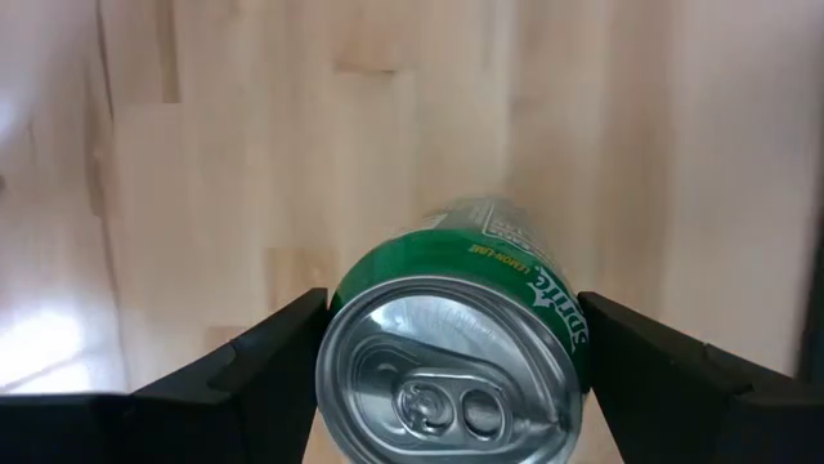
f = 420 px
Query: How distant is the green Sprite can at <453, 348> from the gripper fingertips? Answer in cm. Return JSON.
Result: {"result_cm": 2.7}
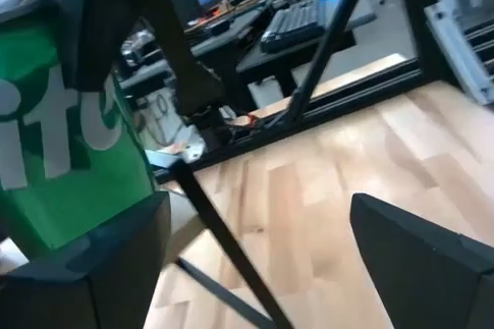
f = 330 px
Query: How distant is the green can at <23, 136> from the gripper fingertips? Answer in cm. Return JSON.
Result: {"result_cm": 7.9}
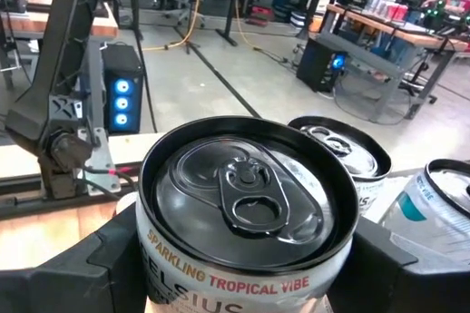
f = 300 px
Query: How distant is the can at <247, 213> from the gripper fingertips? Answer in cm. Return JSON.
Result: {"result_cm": 3.9}
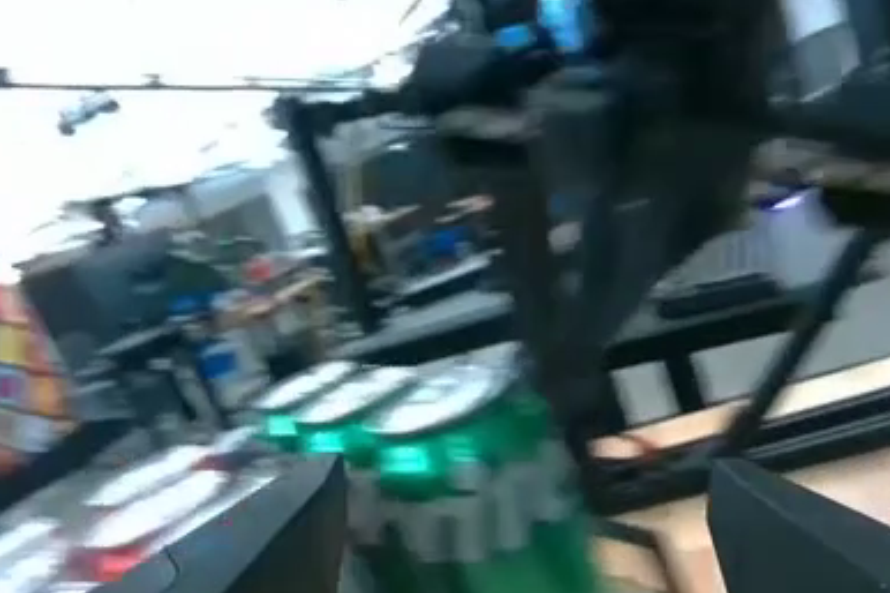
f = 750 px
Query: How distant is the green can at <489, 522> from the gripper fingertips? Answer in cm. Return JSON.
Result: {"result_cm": 14.8}
